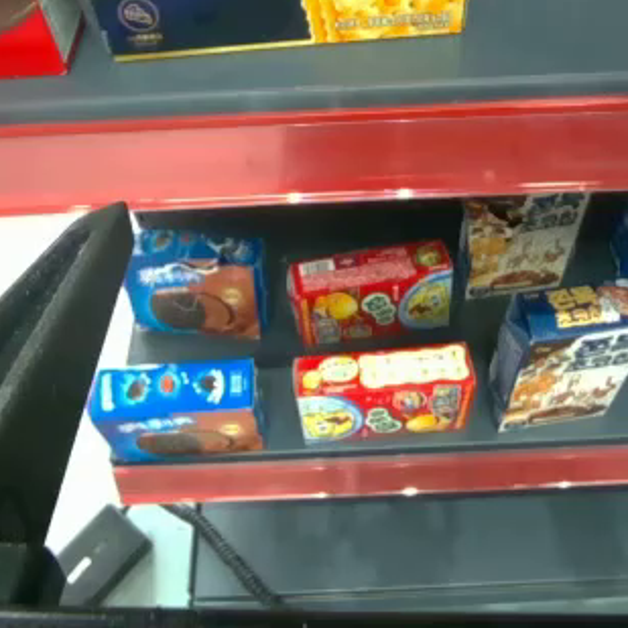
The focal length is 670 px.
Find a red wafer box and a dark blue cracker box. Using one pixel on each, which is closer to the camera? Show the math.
Red wafer box: pixel (364, 293), depth ≈ 59.6 cm
Dark blue cracker box: pixel (175, 411), depth ≈ 51.4 cm
Comparison: 51.4 < 59.6
Closer: dark blue cracker box
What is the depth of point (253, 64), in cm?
28.4
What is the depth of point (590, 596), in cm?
86.4
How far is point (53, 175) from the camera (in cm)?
27.9
